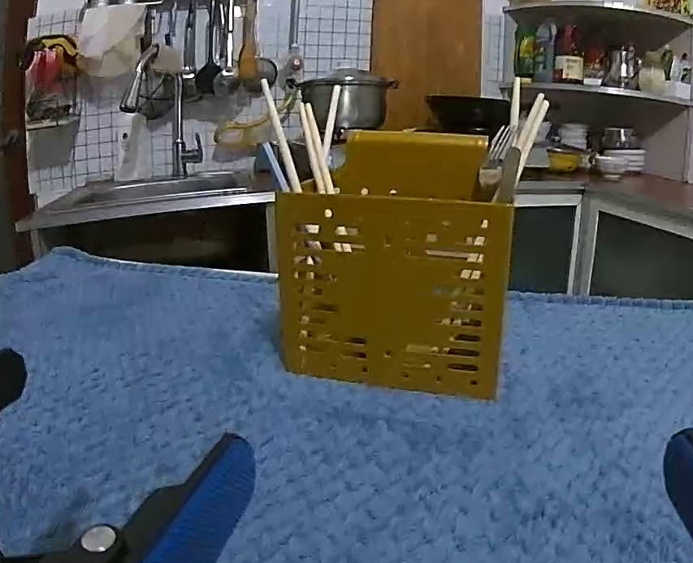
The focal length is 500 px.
the yellow caddy at (395, 303) camera distance ... 32 cm.
depth at the spot at pixel (621, 507) ... 20 cm.
the spot at pixel (190, 417) depth estimate ... 30 cm.
depth to the blue towel at (578, 445) ... 26 cm.
the spot at pixel (76, 178) vs the spot at pixel (542, 309) depth delta ... 104 cm.
larger camera distance the spot at pixel (545, 346) or the spot at pixel (446, 118) ... The spot at pixel (446, 118).
range to the spot at pixel (265, 166) ... 158 cm.
